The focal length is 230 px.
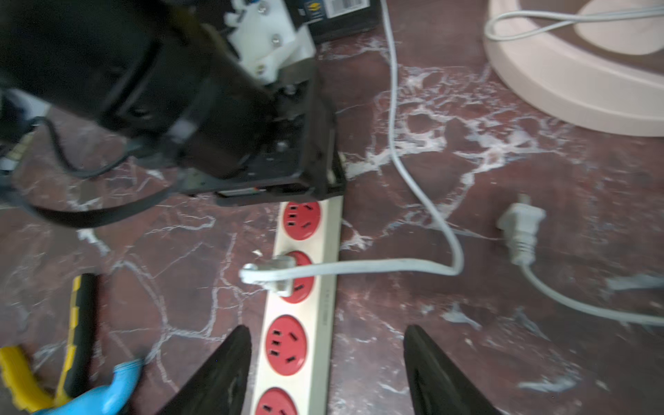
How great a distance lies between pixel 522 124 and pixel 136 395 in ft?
1.393

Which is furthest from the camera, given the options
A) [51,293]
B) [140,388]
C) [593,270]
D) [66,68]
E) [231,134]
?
[51,293]

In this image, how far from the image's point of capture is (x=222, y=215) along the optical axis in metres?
0.253

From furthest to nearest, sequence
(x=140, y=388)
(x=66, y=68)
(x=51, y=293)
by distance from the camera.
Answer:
(x=51, y=293)
(x=140, y=388)
(x=66, y=68)

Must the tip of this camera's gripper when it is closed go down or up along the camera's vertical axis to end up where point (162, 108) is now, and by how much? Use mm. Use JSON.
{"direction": "up", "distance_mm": 85}

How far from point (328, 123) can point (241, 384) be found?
122 mm

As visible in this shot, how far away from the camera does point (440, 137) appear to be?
0.705 ft

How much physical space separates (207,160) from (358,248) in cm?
14.0

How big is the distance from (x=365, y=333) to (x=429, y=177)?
0.136m

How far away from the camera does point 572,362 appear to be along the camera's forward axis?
0.507 feet

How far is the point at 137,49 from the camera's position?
8.0cm

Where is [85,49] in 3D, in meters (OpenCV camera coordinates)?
(-0.075, -0.045, 0.073)

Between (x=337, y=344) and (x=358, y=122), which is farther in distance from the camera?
(x=358, y=122)

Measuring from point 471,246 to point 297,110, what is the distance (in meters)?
0.165

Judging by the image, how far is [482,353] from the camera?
0.167 m

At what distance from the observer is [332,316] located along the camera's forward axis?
194 millimetres

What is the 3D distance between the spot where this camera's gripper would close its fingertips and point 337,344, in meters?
0.113

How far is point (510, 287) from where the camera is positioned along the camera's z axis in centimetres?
17.3

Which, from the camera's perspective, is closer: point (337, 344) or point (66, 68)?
point (66, 68)

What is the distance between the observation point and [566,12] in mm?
185

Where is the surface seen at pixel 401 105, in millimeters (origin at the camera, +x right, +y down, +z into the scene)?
(75, -92, 233)

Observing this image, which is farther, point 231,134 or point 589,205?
point 589,205

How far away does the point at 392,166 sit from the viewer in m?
0.219

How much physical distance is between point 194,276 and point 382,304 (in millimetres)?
191

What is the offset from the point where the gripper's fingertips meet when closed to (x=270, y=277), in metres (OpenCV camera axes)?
(-0.037, -0.006, 0.057)

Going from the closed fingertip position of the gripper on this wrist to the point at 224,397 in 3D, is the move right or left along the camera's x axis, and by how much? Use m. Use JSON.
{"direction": "left", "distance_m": 0.034}

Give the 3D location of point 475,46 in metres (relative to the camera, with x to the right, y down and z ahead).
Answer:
(0.147, -0.145, 0.229)
